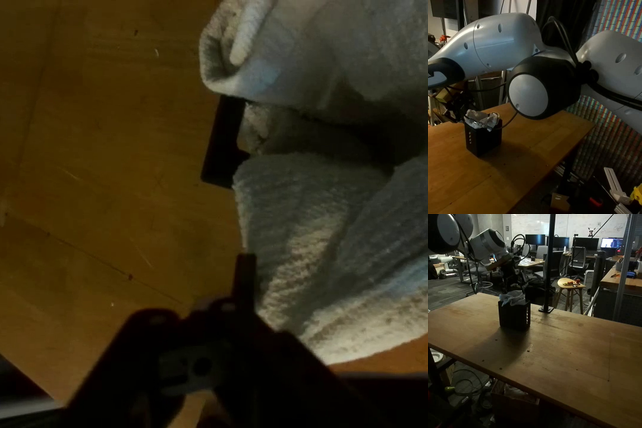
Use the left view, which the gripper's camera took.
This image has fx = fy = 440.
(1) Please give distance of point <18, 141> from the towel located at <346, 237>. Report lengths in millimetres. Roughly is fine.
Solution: 501 mm.
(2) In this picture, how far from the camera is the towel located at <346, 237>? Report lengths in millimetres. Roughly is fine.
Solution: 141 mm.
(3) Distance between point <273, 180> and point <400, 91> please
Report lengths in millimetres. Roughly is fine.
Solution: 56 mm.
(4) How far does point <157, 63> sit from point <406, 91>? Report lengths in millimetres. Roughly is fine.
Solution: 320 mm.
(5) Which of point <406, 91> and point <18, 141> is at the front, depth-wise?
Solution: Point <406, 91>.
